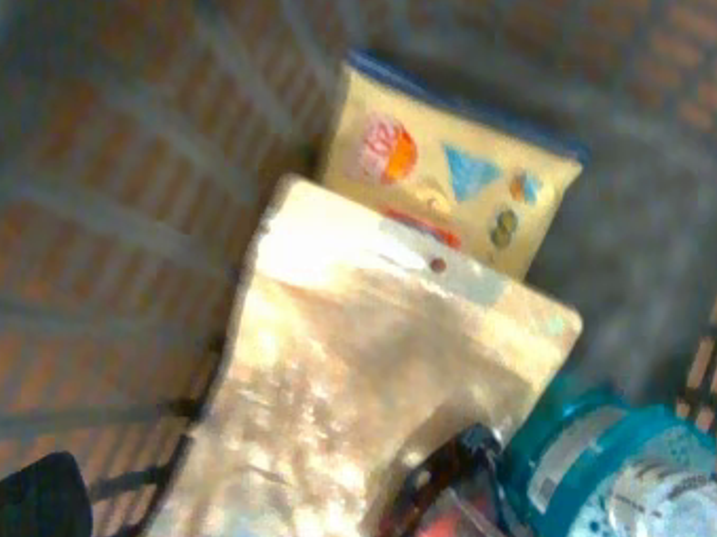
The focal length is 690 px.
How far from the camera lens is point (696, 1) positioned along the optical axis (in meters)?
0.274

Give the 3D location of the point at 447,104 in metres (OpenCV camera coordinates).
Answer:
(0.049, -0.090, 0.371)

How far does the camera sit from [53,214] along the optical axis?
0.208 m

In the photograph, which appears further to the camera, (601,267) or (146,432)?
(601,267)

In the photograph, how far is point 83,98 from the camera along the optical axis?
20.0 cm

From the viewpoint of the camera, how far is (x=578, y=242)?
377 mm

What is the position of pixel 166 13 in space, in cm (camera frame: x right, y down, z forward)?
(-5.9, -8.0, 21.8)

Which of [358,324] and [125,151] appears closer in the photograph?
[125,151]

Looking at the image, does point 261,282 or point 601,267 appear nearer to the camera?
point 261,282

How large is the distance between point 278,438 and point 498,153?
184 mm

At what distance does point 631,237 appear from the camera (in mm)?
375

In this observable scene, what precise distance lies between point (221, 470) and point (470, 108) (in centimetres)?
22.6

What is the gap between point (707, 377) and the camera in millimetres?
328

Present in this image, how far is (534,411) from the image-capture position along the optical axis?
363mm

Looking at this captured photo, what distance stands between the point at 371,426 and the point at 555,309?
0.342 ft

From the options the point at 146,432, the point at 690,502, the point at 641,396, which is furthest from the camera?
the point at 641,396

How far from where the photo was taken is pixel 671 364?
35.9 cm

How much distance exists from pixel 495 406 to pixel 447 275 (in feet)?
0.229

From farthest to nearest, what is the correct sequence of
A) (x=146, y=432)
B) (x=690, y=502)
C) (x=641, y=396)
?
(x=641, y=396)
(x=146, y=432)
(x=690, y=502)

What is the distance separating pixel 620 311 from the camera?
370mm

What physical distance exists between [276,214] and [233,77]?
0.234ft

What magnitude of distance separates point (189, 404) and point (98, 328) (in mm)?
105

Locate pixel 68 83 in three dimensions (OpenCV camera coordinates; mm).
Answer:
(-78, -50, 193)
